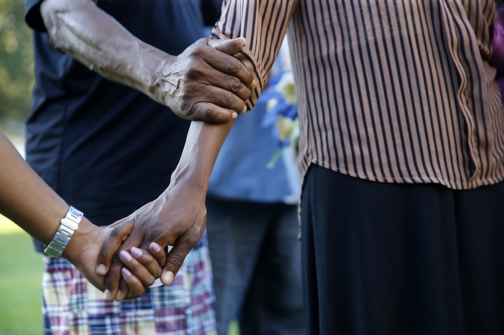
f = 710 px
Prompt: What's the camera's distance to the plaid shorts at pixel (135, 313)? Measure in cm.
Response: The plaid shorts at pixel (135, 313) has a depth from the camera of 123.5 cm.

